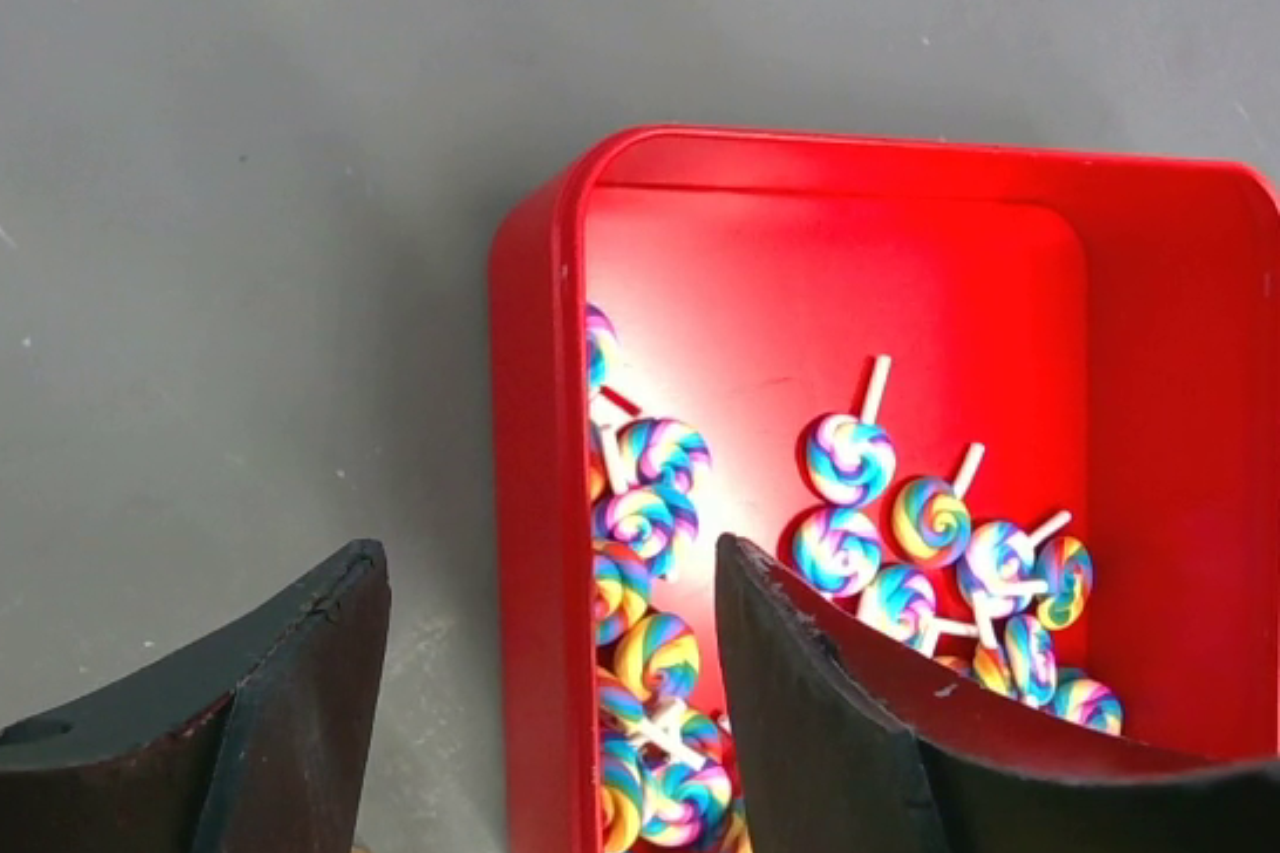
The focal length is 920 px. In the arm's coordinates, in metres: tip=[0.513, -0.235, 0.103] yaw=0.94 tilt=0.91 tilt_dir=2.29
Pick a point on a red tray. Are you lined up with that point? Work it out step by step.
Red tray: at (1070, 308)
Where the gripper would land if lowered vertically: (467, 526)
Gap right in the picture ≈ 0.180 m
Gap up in the picture ≈ 0.059 m
Picture right, in the arm's axes = (cos(yaw), sin(yaw)) = (cos(0.94), sin(0.94)) = (0.590, 0.808)
Picture up, in the arm's axes = (-sin(yaw), cos(yaw)) = (-0.808, 0.590)
Move = gap right × picture right + gap up × picture up = 0.180 × (0.590, 0.808) + 0.059 × (-0.808, 0.590) = (0.059, 0.180) m
New position = tip + move = (0.513, -0.235) + (0.059, 0.180) = (0.572, -0.055) m
Length of the move = √(0.059² + 0.180²) = 0.189 m
Lined up (within 0.02 m)? 0.189 ≥ 0.02, so no
